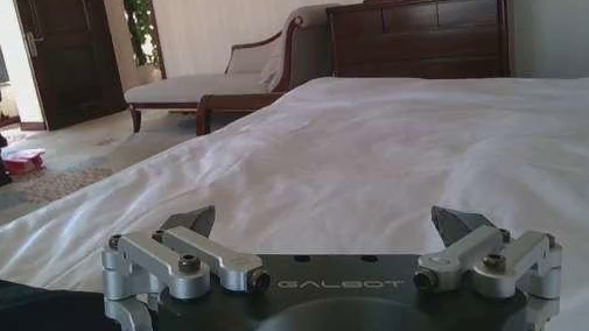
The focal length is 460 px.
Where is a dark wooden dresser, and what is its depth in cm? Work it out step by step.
Pixel: (443, 34)
Endpoints: (332, 36), (508, 31)
Size in the image = √((508 - 332)² + (36 - 31)²) = 176 px
Real size ≈ 112.5 cm
Depth = focal length × real size / size in the image = 460 × 112.5 / 176 = 294.0 cm
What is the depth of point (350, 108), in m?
1.152
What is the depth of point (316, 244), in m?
0.547
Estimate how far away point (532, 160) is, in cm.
66.5
